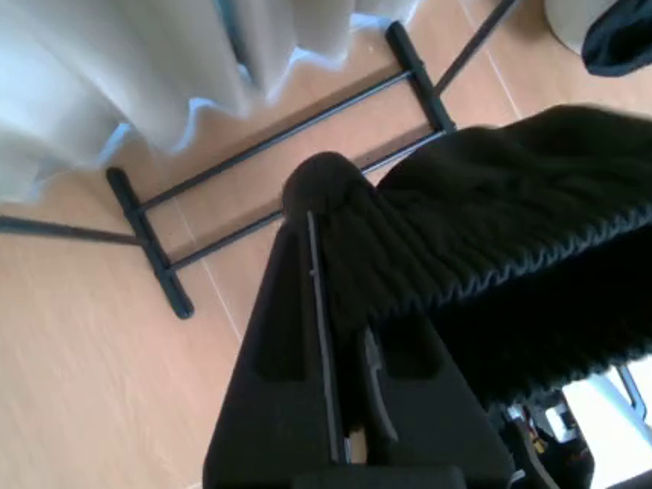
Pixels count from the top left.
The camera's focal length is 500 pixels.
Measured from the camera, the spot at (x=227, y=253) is 47.6 in away.
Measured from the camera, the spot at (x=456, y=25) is 49.9 in away.
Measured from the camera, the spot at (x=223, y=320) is 47.3 in away.
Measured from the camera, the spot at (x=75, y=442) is 46.0 in away.
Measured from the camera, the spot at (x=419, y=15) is 49.8 in away.
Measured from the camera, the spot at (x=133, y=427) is 46.2 in away.
